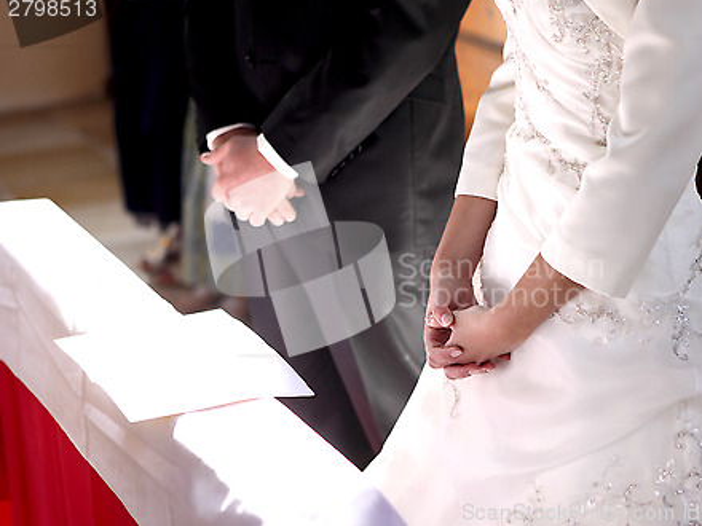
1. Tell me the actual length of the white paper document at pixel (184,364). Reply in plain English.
It comes to about 0.27 m.
